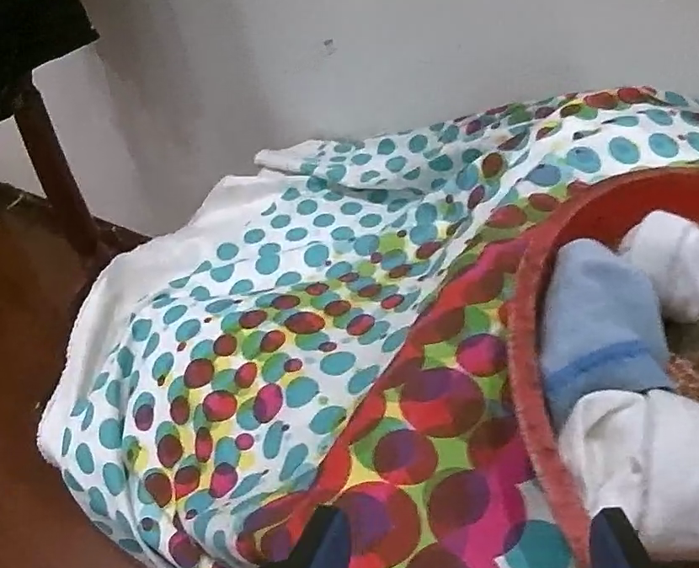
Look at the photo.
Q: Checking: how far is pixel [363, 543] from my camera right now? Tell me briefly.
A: Measured from the camera, pixel [363, 543] is 6.5 in away.
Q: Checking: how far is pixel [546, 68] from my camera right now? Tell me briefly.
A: Measured from the camera, pixel [546, 68] is 18.1 in away.
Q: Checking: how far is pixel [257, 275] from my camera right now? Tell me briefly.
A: Measured from the camera, pixel [257, 275] is 18.4 in away.
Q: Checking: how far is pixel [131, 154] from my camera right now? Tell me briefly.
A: Measured from the camera, pixel [131, 154] is 40.0 in away.
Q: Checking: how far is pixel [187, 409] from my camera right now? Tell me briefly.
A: Measured from the camera, pixel [187, 409] is 13.5 in away.
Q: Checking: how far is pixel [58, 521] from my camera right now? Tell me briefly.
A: Measured from the camera, pixel [58, 521] is 32.3 in away.
